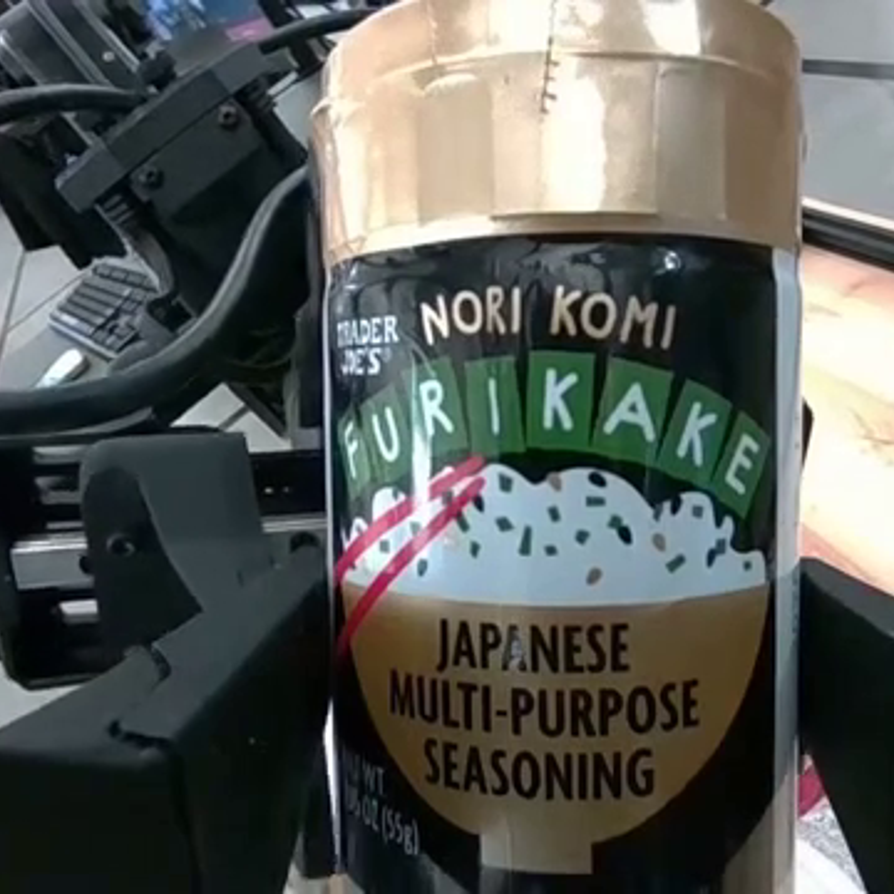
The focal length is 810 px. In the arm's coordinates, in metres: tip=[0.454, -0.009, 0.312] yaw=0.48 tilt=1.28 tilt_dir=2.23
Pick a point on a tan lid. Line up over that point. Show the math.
Tan lid: pixel (527, 115)
Where the gripper would land: (566, 588)
Error right in the image ≈ 0.023 m (measured in the arm's xy plane; from this camera angle, the point appears left of the landing spot)
Error up in the image ≈ 0.008 m
Image right, in the arm's axes = (cos(yaw), sin(yaw)) = (cos(0.48), sin(0.48)) = (0.887, 0.462)
Image up, in the arm's axes = (-sin(yaw), cos(yaw)) = (-0.462, 0.887)
Move = error right × image right + error up × image up = 0.023 × (0.887, 0.462) + 0.008 × (-0.462, 0.887) = (0.017, 0.018) m
New position = tip + move = (0.454, -0.009) + (0.017, 0.018) = (0.471, 0.009) m
Length of the move = √(0.017² + 0.018²) = 0.025 m
Lined up to begin with (within 0.02 m)? 0.025 ≥ 0.02, so no
